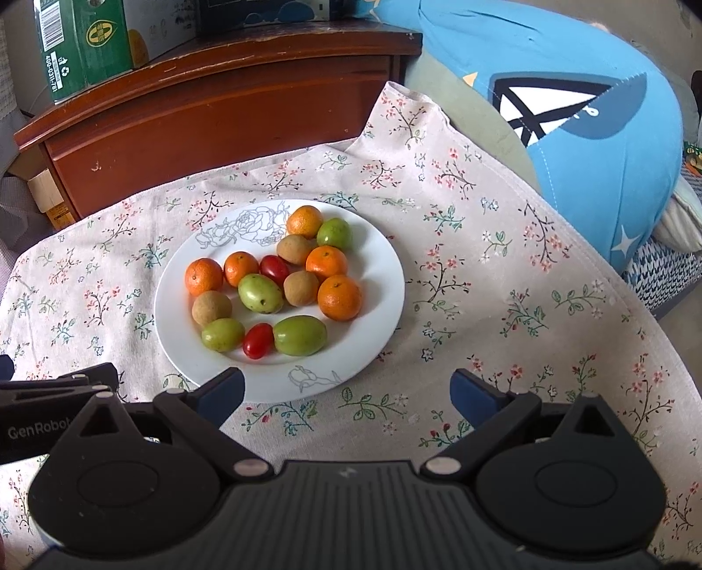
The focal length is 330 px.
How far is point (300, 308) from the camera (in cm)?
24.9
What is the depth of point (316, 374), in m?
0.21
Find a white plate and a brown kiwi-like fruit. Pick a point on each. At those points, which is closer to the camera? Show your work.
White plate: at (254, 228), depth: about 30.4 cm
Brown kiwi-like fruit: at (293, 248), depth: about 26.2 cm
Comparison: 26.2 < 30.4
Closer: brown kiwi-like fruit
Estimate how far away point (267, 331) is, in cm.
22.2
